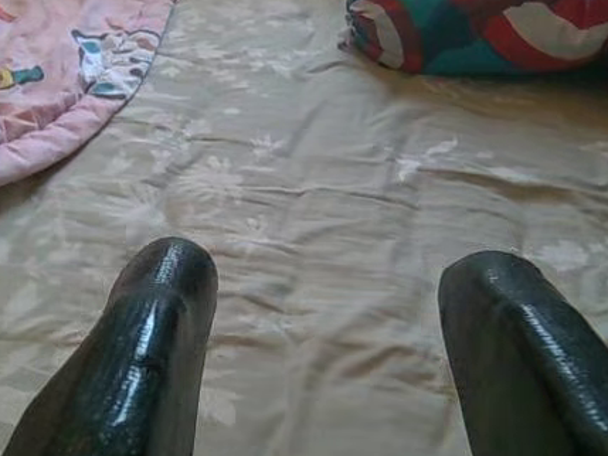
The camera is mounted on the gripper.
closer: the point at (474,152) or the point at (376,429)	The point at (376,429).
depth at the point at (522,116)	88.4 centimeters.
the point at (207,228) depth value	59.0 centimeters.
less depth (the point at (107,221) vs the point at (80,358))	The point at (80,358).
dist the point at (376,429) to the point at (474,152)	46.9 centimeters.
